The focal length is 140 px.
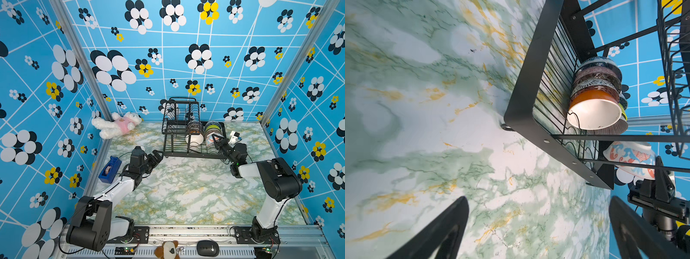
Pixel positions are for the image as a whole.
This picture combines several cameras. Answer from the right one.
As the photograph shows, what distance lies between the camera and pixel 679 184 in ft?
1.78

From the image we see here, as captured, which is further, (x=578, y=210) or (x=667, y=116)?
(x=667, y=116)

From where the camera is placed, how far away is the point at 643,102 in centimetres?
58.4

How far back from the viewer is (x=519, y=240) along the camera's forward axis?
0.779 ft

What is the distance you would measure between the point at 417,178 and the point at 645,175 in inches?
15.04

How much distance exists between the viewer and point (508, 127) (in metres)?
0.22

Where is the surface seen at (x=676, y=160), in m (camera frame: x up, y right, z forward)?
(-0.134, 0.717, 0.570)

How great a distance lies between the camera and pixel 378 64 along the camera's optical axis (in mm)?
133

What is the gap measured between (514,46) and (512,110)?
0.402ft

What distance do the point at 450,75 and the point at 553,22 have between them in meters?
0.17

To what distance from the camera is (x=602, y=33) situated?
0.39 metres

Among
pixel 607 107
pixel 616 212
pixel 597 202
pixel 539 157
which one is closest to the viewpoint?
pixel 616 212

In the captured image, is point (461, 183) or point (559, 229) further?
point (559, 229)

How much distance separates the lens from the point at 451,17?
0.17 m

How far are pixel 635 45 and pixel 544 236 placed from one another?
542 millimetres

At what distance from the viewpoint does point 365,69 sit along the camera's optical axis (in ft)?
0.42

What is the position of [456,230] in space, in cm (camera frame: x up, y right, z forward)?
(-5.5, -3.5, 9.3)
